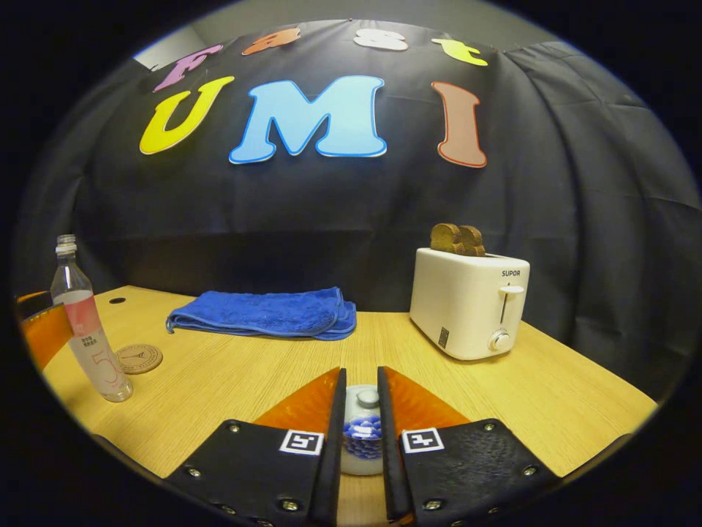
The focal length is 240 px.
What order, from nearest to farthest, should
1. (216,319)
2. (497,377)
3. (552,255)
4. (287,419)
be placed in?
(287,419) → (497,377) → (216,319) → (552,255)

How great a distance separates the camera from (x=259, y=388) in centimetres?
22.4

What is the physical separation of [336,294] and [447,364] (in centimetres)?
28.0

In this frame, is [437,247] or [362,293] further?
[362,293]

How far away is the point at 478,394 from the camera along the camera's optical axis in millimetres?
202

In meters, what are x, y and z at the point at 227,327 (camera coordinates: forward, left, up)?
(0.355, 0.218, -0.126)

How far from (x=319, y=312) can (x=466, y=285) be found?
258 millimetres

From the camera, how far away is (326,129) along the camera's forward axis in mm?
437

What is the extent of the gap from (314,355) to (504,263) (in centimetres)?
30.3

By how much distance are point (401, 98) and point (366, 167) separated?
10.12 inches

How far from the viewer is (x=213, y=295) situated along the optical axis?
46.2 centimetres

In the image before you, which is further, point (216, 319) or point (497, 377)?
point (216, 319)

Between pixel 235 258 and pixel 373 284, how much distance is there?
1.038ft

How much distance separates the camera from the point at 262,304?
1.470ft

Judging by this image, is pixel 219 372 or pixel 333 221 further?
pixel 333 221

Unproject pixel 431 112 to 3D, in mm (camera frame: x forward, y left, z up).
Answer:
(443, -198, 434)

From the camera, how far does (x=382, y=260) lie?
1.616 feet

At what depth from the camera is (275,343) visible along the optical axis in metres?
0.344

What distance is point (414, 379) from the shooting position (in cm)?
25.2

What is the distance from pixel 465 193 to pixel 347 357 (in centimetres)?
46.9

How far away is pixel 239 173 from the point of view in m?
0.439

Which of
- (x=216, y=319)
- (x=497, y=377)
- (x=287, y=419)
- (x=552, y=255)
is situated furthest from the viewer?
(x=552, y=255)

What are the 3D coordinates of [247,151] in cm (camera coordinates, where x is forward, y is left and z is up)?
(42.9, 23.4, 28.6)
